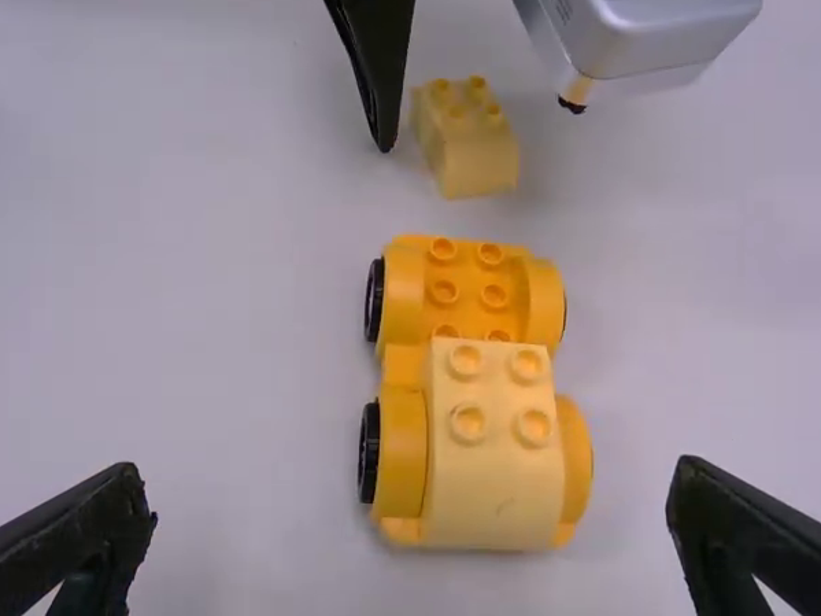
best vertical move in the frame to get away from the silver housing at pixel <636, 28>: down
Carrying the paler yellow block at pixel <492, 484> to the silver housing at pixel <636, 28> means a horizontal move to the right in the frame.
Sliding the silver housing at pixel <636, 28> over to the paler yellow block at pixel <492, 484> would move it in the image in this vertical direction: down.
